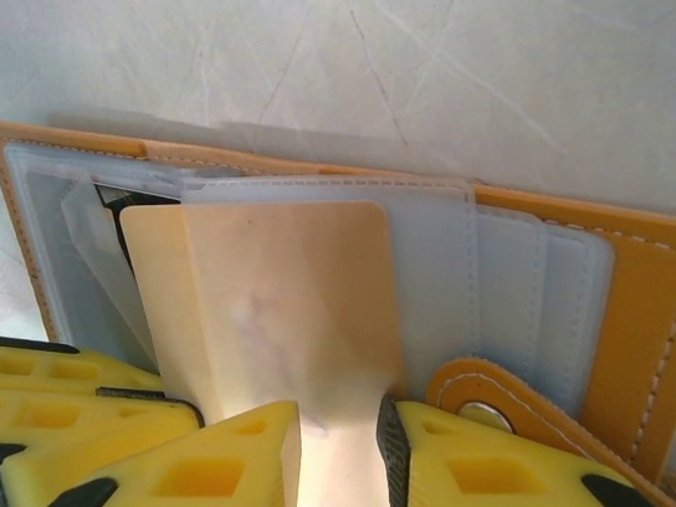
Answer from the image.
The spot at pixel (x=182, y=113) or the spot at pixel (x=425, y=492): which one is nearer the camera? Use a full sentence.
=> In the comparison between the spot at pixel (x=182, y=113) and the spot at pixel (x=425, y=492), the closer to the camera is the spot at pixel (x=425, y=492).
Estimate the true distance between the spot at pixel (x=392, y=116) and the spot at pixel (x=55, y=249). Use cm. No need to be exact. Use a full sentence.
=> Measured in 3D, the distance from the spot at pixel (x=392, y=116) to the spot at pixel (x=55, y=249) is 10 cm.
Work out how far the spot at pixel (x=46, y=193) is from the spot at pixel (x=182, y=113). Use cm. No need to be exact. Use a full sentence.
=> A string stretched from the spot at pixel (x=46, y=193) to the spot at pixel (x=182, y=113) would measure 5 cm.
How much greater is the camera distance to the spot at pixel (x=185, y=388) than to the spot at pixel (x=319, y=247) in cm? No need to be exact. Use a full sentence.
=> From the viewpoint, the spot at pixel (x=185, y=388) is farther than the spot at pixel (x=319, y=247) by approximately 3 cm.
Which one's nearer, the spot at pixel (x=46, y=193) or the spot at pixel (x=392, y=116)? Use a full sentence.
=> Of the spot at pixel (x=46, y=193) and the spot at pixel (x=392, y=116), the lower depth value goes to the spot at pixel (x=392, y=116).
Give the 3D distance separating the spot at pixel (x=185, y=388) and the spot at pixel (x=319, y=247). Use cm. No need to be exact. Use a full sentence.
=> The spot at pixel (x=319, y=247) lies at a distance from the spot at pixel (x=185, y=388) of about 5 cm.
